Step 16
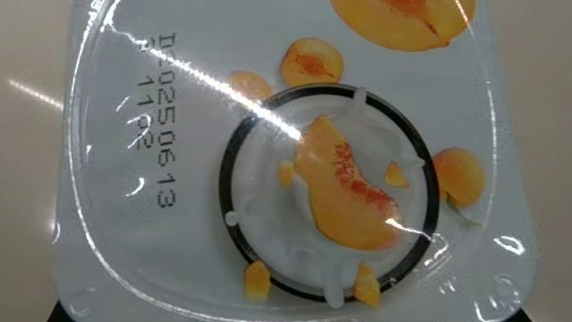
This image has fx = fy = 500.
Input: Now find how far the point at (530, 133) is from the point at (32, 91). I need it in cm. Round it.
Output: ~34cm.
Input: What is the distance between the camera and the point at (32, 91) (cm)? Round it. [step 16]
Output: ~36cm.
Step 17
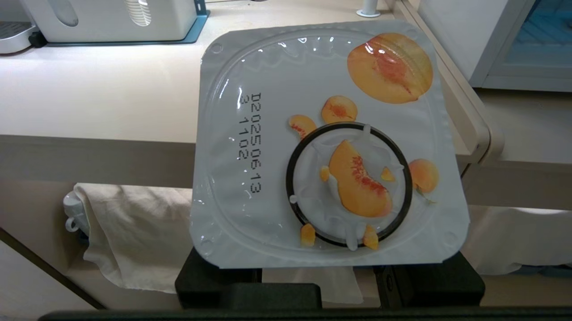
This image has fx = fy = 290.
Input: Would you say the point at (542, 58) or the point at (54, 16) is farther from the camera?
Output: The point at (54, 16).
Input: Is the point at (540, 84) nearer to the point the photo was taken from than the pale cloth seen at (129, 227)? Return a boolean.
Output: True
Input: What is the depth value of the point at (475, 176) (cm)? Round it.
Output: ~37cm.
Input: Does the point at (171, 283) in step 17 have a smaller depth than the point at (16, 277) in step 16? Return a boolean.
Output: False
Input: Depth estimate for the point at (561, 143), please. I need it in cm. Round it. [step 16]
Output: ~32cm.
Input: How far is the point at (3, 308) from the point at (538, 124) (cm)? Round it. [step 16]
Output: ~35cm.
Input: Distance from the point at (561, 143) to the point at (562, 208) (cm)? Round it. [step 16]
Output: ~4cm.
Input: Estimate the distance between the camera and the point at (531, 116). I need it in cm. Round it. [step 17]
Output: ~40cm.
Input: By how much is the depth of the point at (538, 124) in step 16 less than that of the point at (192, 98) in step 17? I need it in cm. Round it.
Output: 11cm.
